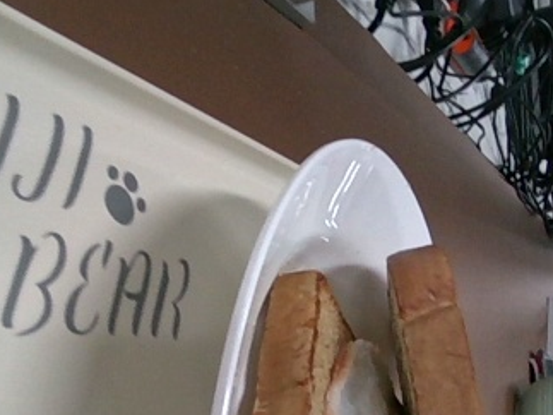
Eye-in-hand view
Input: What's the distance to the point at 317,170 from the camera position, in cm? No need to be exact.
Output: Approx. 20cm.
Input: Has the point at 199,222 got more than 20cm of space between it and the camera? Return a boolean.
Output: True
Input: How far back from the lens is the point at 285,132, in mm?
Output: Approx. 337mm.
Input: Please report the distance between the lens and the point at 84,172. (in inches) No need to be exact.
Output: Approx. 8in.
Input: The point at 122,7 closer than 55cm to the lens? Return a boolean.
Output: True
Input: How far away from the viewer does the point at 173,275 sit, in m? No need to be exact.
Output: Approx. 0.24m.
